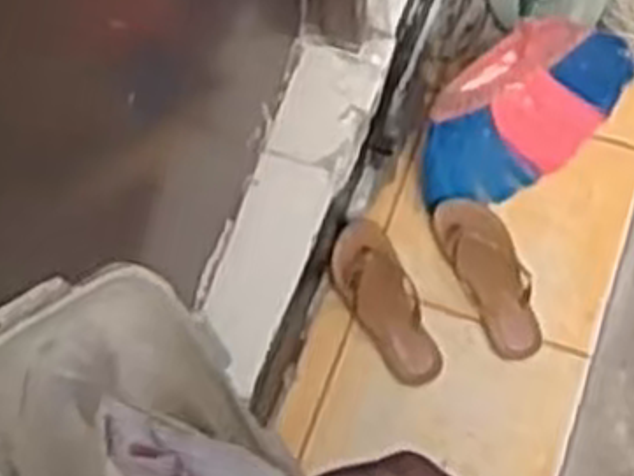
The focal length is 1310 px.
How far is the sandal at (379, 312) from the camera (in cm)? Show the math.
Edge pixels: (342, 228), (426, 384)
Real size ≈ 22.5 cm
Size in pixels = √((426 - 342)² + (384 - 228)²) = 177 px
Depth = focal length · real size / size in pixels = 1310 · 22.5 / 177 = 166.5 cm
